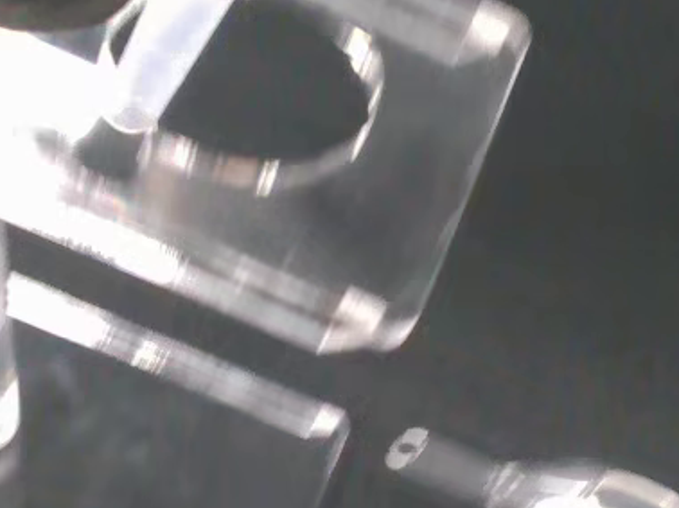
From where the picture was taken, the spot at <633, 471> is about 38 centimeters away.
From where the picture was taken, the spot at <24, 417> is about 34 centimeters away.
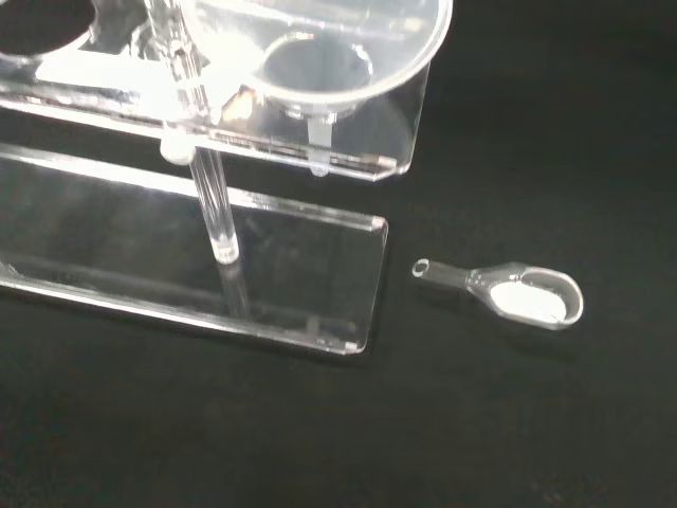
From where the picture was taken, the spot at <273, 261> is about 42 centimeters away.
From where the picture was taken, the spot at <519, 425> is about 38 centimeters away.
